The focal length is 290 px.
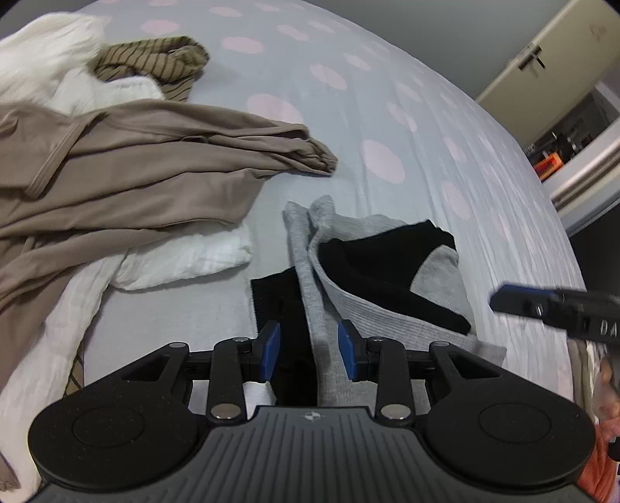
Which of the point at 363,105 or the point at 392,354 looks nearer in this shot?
the point at 392,354

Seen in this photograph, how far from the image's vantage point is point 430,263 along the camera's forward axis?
10.46 inches

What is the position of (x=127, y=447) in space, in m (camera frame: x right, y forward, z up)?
(-0.039, 0.043, -0.039)

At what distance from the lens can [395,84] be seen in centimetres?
54.0

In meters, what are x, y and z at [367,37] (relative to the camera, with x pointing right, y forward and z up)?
(0.183, 0.713, 0.717)

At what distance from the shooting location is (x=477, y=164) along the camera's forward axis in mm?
552

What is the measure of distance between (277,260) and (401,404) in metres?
0.17

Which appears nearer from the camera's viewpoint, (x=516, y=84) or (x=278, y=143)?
(x=278, y=143)

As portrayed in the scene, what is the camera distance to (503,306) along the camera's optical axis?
145mm

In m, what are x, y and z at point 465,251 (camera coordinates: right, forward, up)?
(0.205, 0.348, 0.013)

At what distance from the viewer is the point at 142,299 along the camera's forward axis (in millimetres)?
163

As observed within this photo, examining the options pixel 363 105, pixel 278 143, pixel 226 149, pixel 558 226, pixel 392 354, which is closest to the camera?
pixel 392 354

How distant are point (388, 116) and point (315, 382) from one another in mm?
428

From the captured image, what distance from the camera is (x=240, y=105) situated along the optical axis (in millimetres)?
282

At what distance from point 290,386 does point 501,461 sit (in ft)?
0.46

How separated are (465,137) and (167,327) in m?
0.74

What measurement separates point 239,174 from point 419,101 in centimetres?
55.2

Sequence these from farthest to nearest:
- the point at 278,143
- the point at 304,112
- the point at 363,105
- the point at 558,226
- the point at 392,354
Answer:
the point at 558,226 → the point at 363,105 → the point at 304,112 → the point at 278,143 → the point at 392,354

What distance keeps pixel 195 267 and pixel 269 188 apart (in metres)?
0.10

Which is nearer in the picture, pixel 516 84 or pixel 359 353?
pixel 359 353

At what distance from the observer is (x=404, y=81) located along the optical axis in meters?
0.60

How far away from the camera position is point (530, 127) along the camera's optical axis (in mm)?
1698

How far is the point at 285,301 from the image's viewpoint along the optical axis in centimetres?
19.4
